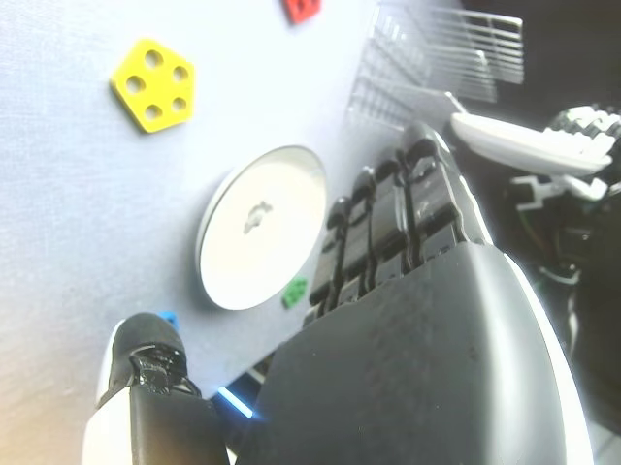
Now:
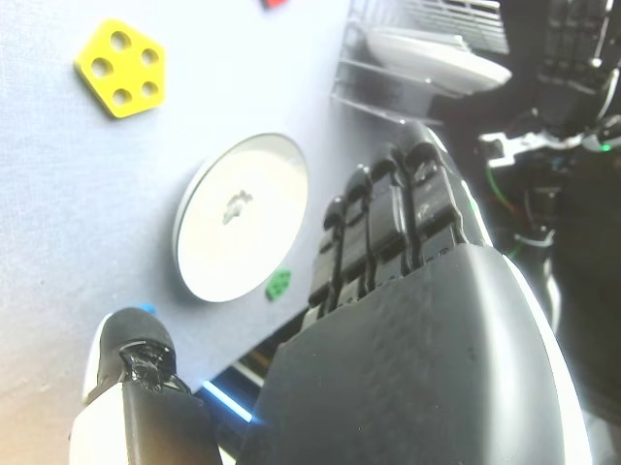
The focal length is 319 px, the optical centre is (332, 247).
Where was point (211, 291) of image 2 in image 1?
[229, 298]
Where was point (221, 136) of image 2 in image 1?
[245, 149]
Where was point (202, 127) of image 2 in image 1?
[227, 140]
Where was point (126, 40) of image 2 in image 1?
[159, 58]
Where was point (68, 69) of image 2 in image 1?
[104, 86]
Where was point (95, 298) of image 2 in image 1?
[120, 305]
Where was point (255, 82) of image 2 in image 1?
[279, 97]
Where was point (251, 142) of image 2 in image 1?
[274, 155]
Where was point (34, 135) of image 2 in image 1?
[70, 148]
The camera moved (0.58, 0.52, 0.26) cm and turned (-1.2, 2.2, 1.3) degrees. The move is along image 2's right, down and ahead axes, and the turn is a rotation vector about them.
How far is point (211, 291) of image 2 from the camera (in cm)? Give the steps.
Same point in image 1: (229, 298)
Lens distortion: small
Without the rotation = (229, 298) rotated by (1.2, -2.2, -1.3) degrees = (217, 294)
Parallax in x = 217 - 211 = 6 px, too small to triangulate
Depth by eye: about 32.4 cm
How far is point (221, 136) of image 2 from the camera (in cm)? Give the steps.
Same point in image 1: (245, 149)
Lens distortion: small
Without the rotation = (245, 149) rotated by (1.2, -2.2, -1.3) degrees = (229, 143)
Parallax in x = 229 - 221 = 8 px, too small to triangulate
Depth by eye: about 29.3 cm
